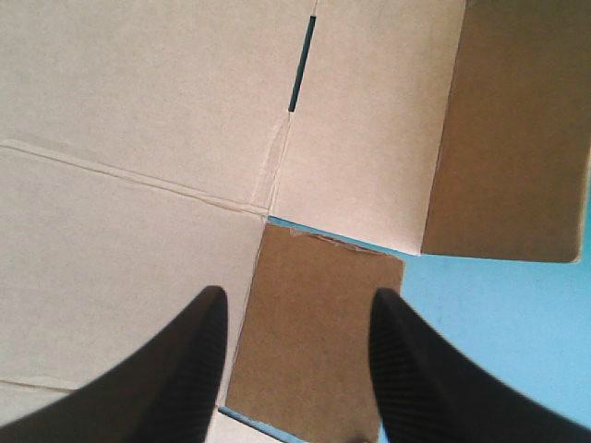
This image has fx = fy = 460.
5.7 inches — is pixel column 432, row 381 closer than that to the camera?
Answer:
Yes
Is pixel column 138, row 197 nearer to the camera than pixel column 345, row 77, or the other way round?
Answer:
pixel column 138, row 197
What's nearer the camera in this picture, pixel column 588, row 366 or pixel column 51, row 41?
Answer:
pixel column 51, row 41
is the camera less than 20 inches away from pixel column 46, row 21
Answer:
Yes
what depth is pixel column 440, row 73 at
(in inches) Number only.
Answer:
12.8
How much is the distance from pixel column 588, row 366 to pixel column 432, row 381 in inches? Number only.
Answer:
13.7
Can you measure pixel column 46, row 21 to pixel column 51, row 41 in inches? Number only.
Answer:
0.4
